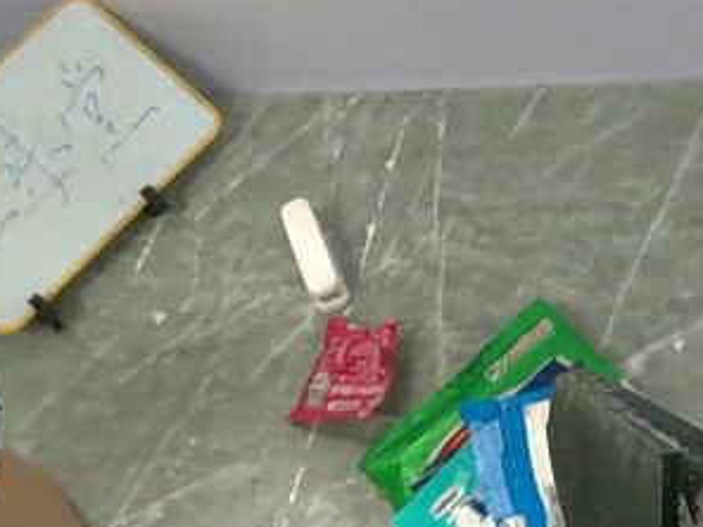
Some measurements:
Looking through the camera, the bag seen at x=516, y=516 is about 0.509 meters away.
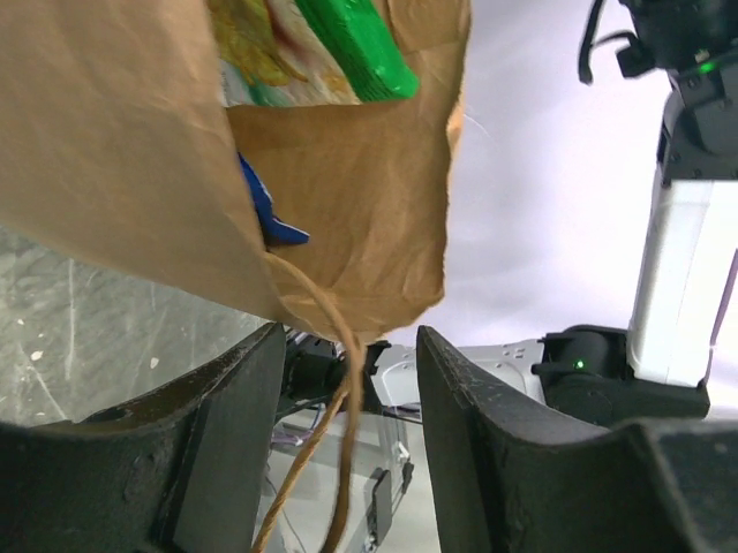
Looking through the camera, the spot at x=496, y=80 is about 0.638 meters away.
